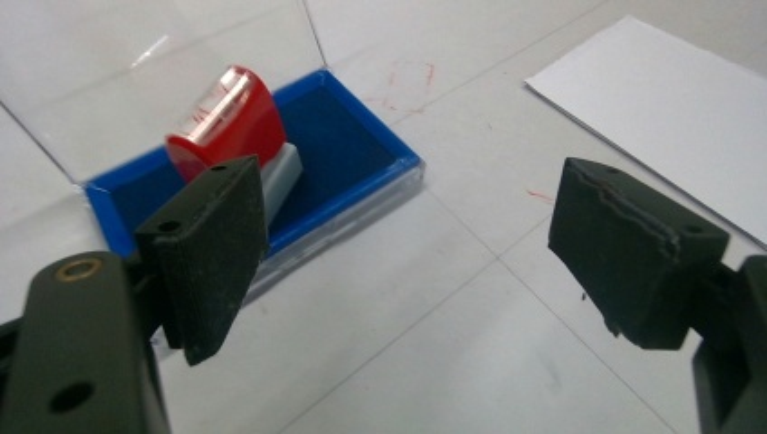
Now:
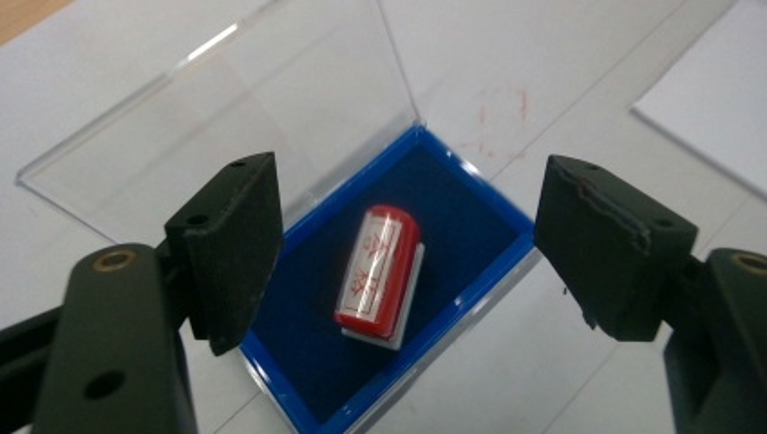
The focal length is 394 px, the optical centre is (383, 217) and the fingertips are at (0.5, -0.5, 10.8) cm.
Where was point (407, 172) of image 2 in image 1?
[307, 105]
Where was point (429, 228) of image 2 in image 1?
[314, 148]
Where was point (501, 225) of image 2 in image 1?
[382, 150]
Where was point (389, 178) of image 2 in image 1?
[288, 107]
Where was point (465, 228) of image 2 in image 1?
[348, 150]
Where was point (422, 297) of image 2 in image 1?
[293, 200]
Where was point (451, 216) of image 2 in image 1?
[337, 140]
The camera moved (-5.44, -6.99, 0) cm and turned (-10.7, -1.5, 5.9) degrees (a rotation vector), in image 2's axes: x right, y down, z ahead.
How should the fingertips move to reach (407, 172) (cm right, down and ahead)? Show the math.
Match in image 1: (307, 105)
Lens distortion: small
Without the rotation = (307, 105) rotated by (10.7, 1.5, -5.9) degrees = (297, 30)
Disparity in y = 30 - 172 = -142 px
Pixels from centre = 30 - 217 = -187 px
Depth = (focal length · move down - pixels from centre · move ahead) / disparity = (394 · (-6.99) - (-187) · 0) / (-142) = (-2754.06 - 0) / (-142) = -2754.06 / (-142) = 19.4 cm
Right of the camera = (x - centre x) · depth / focal length = (407 - 383) · 19.4 / 394 = 1.2 cm
Down from the camera = (y - centre y) · depth / focal length = (172 - 217) · 19.4 / 394 = -2.2 cm
From the fingertips = (right, down, depth) - fingertips = (1.2, -2.2, 19.4) - (0.5, -0.5, 10.8) = (0.7, -1.7, 8.6) cm
Between the fingers? no
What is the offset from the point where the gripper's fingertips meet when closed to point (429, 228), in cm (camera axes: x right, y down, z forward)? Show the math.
Match in image 1: (314, 148)
Lens distortion: small
Without the rotation = (314, 148) rotated by (10.7, 1.5, -5.9) degrees = (310, 77)
Disparity in y = 77 - 228 = -151 px
Pixels from centre = 77 - 217 = -140 px
Depth = (focal length · move down - pixels from centre · move ahead) / disparity = (394 · (-6.99) - (-140) · 0) / (-151) = (-2754.06 - 0) / (-151) = -2754.06 / (-151) = 18.2 cm
Right of the camera = (x - centre x) · depth / focal length = (429 - 383) · 18.2 / 394 = 2.1 cm
Down from the camera = (y - centre y) · depth / focal length = (228 - 217) · 18.2 / 394 = 0.5 cm
From the fingertips = (right, down, depth) - fingertips = (2.1, 0.5, 18.2) - (0.5, -0.5, 10.8) = (1.6, 1.0, 7.4) cm
Between the fingers? no
